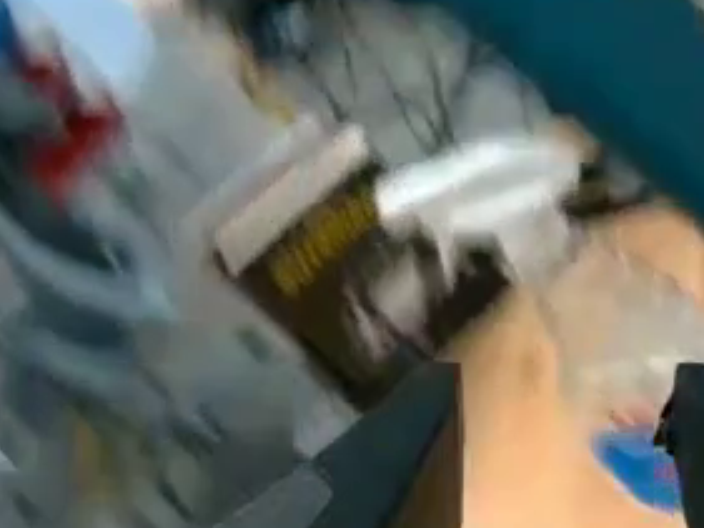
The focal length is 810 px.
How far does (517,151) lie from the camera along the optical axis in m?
0.34

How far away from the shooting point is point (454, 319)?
71.4 centimetres

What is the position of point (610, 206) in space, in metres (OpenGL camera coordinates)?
(0.232, 0.052, -0.705)

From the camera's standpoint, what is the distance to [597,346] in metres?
0.38

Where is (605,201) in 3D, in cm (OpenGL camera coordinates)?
(22.9, 5.7, -70.9)

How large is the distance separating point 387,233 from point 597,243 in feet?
0.99

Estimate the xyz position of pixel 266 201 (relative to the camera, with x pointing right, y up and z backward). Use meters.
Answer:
(-0.059, 0.046, -0.612)

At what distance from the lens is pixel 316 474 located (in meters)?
0.07

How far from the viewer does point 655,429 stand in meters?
0.39

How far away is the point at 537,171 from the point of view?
33.2 cm

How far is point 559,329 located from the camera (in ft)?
1.24

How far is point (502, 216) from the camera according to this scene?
343 mm

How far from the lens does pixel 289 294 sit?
2.147ft

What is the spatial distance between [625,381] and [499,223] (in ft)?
0.36

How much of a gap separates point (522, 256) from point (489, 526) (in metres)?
0.27

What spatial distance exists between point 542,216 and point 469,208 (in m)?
0.03
